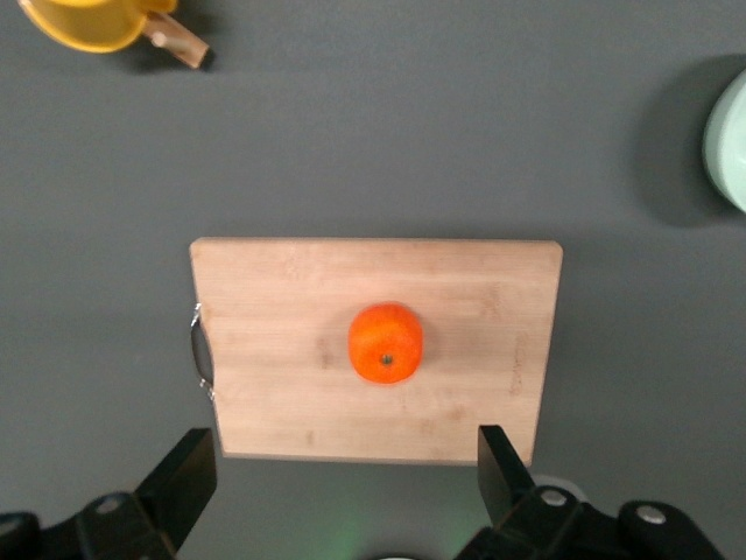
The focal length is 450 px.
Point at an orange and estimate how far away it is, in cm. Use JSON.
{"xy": [385, 337], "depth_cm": 37.3}
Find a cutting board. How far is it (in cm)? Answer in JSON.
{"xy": [281, 300], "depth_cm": 42.4}
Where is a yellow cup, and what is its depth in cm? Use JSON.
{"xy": [91, 26], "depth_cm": 28.4}
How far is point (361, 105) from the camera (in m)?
0.371
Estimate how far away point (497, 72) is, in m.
0.358
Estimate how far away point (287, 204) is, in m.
0.403
